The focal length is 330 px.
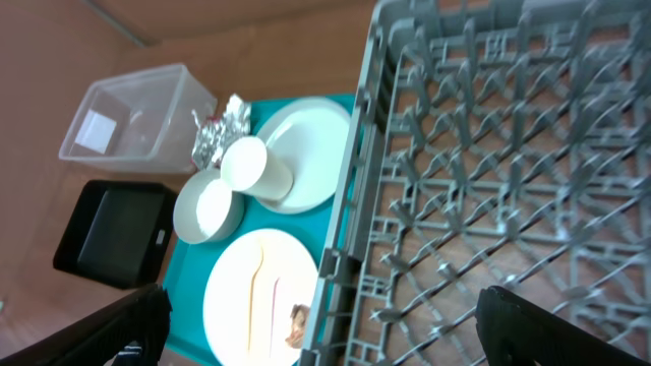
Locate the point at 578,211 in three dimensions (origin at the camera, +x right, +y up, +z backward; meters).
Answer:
(0.251, -0.030, -0.320)

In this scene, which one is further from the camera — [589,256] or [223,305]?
[223,305]

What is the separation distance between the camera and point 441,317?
34.4 cm

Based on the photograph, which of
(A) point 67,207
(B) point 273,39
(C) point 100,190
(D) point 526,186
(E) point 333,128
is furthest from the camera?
(A) point 67,207

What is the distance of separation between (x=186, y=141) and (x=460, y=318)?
0.504 meters

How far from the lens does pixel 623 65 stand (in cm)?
34.6

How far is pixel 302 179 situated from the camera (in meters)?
0.493

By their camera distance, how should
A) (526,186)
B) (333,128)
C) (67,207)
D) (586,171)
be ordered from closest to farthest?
(586,171) → (526,186) → (333,128) → (67,207)

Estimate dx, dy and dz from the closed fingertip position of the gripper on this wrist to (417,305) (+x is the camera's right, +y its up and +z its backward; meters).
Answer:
(0.104, -0.101, -0.264)

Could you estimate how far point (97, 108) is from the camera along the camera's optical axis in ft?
2.392

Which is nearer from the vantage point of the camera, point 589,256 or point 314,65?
point 589,256

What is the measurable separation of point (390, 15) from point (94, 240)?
2.318 ft

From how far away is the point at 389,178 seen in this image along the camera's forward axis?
41.8cm

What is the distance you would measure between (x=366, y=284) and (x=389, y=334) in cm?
5.9

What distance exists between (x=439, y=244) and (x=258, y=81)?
0.445 metres

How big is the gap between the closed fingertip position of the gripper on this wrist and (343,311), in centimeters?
28.7

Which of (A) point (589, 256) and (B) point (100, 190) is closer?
(A) point (589, 256)

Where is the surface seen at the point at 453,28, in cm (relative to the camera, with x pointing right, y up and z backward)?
(17.4, 20.2, -43.6)

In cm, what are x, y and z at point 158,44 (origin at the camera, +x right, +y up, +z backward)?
(-46.2, 38.6, -92.1)

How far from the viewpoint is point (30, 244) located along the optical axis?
31.47 inches

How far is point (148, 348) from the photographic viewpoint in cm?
8.4

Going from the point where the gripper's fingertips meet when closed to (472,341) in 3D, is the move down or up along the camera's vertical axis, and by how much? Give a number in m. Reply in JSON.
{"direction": "down", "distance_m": 0.124}

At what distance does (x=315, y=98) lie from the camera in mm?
518

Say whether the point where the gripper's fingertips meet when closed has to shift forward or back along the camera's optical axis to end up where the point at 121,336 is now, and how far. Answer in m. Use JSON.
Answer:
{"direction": "back", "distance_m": 0.021}

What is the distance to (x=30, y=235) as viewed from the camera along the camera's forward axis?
806 millimetres

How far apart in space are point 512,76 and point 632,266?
0.767ft

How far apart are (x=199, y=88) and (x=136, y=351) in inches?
23.40
